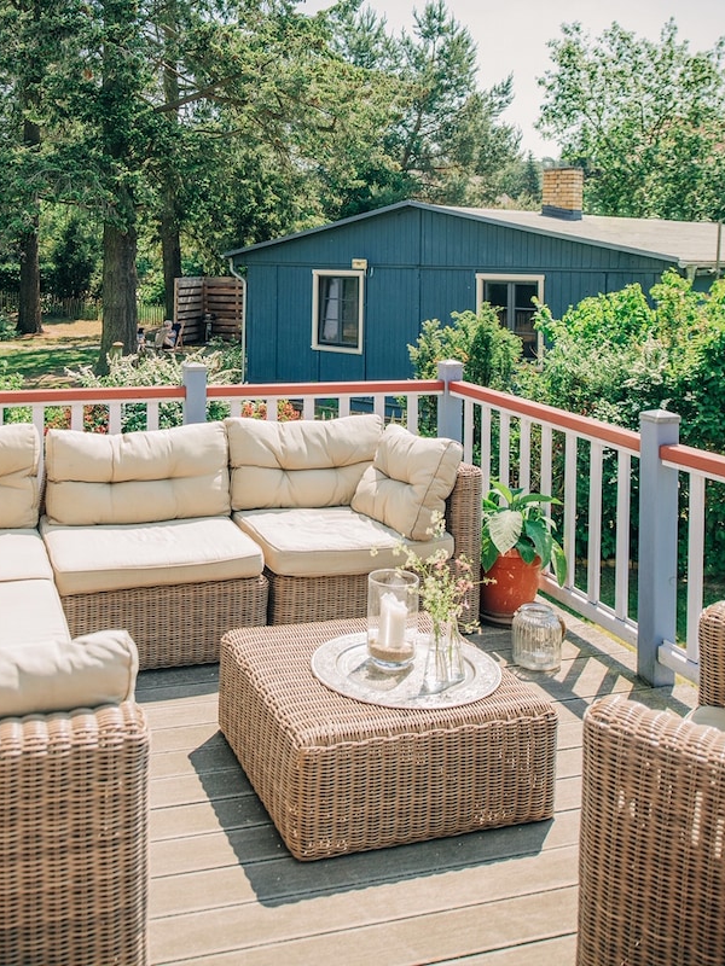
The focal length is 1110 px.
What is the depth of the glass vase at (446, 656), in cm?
316.4
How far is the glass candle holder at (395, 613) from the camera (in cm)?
314.8
